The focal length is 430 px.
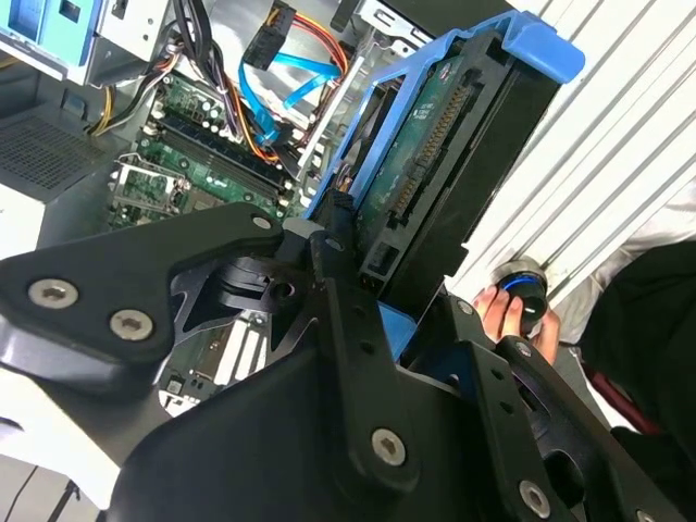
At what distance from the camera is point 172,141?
1.417 ft

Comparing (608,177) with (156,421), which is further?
(608,177)

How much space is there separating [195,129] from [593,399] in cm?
107.5

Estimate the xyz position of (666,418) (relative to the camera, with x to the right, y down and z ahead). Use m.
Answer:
(0.531, 0.264, 0.707)

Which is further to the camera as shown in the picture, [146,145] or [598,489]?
[146,145]

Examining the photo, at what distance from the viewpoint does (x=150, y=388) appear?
2.67 inches

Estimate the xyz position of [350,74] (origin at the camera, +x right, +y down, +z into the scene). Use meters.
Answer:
(0.003, -0.121, 0.283)

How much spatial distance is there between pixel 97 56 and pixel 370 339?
294 mm

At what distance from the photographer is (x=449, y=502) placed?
66 millimetres

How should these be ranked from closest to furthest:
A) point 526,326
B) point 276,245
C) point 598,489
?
point 598,489 → point 276,245 → point 526,326

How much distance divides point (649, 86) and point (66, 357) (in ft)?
1.735

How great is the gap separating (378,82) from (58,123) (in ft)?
1.203

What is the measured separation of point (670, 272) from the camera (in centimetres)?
72.2

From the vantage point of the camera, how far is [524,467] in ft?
0.235

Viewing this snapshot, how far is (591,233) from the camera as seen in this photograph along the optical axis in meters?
0.508

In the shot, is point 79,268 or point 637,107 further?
point 637,107

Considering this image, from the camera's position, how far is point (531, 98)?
0.107 m

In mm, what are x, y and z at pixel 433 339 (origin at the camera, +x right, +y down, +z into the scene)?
(25, 23, 121)

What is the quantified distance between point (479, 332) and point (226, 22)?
0.395 metres

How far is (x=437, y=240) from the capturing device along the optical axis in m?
0.117

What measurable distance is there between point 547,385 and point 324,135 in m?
0.345

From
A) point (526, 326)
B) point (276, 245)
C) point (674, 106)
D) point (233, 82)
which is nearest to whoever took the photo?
point (276, 245)

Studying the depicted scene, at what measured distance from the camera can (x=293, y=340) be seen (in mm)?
100
